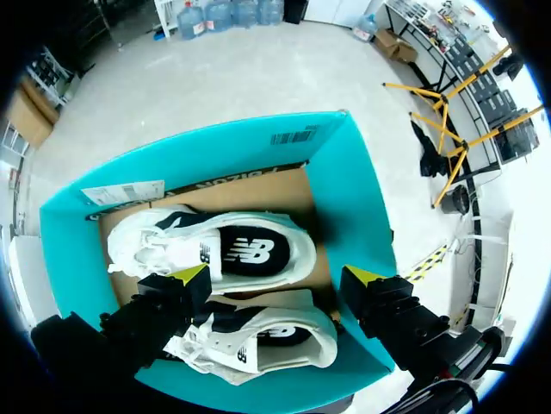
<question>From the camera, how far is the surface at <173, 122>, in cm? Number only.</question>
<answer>105.7</answer>
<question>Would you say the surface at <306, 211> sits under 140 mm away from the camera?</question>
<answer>No.</answer>
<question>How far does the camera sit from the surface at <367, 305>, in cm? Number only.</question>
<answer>7.0</answer>
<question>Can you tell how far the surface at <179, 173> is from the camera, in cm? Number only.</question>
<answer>17.5</answer>
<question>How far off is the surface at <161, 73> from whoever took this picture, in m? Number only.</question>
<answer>1.107</answer>
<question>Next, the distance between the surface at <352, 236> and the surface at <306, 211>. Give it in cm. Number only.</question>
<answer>9.8</answer>
